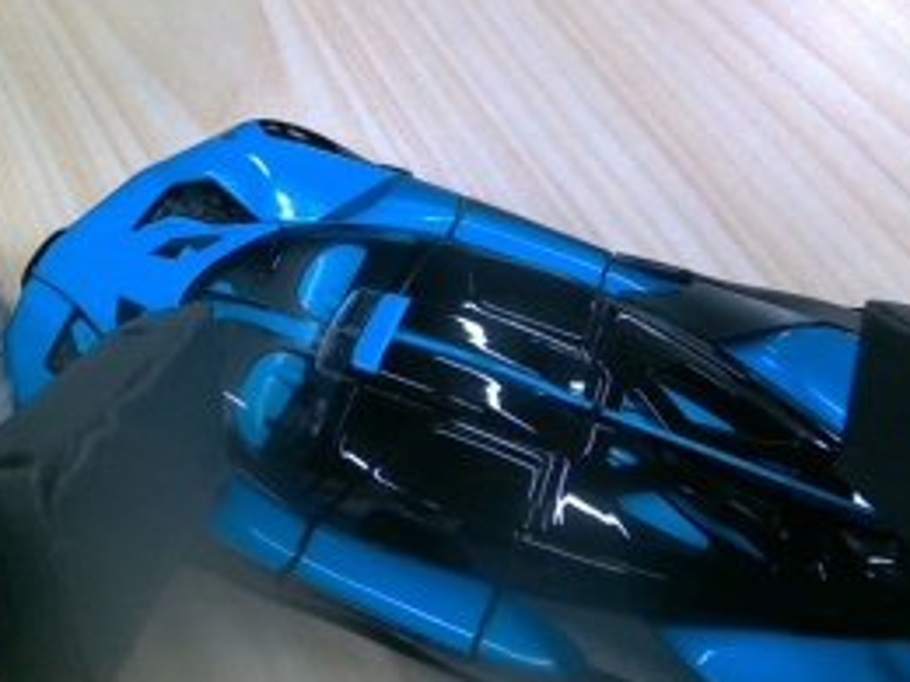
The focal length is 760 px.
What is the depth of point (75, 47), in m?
0.168
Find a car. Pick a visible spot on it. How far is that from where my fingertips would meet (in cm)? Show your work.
Where the fingertips would meet: pixel (528, 344), depth ≈ 11.2 cm
Car: pixel (533, 414), depth ≈ 8.7 cm
Forward = object depth - fingertip depth = 8.7 - 11.2 = -2.5 cm
Right of the fingertips ≈ -0.1 cm
Down from the fingertips ≈ 0.7 cm
Straight-line distance = √(forward² + right² + down²) = √((-2.5)² + (-0.1)² + 0.7²) = 2.6 cm
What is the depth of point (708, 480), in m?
0.084
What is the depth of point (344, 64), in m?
0.168
